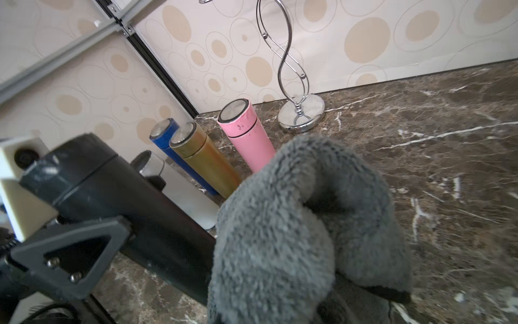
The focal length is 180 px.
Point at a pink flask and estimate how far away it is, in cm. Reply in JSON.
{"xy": [238, 119], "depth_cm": 27.9}
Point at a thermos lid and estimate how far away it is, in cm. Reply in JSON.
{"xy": [189, 136], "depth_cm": 31.4}
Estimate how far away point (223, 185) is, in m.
0.399
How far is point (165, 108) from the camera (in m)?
0.835
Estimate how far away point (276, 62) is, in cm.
60.3
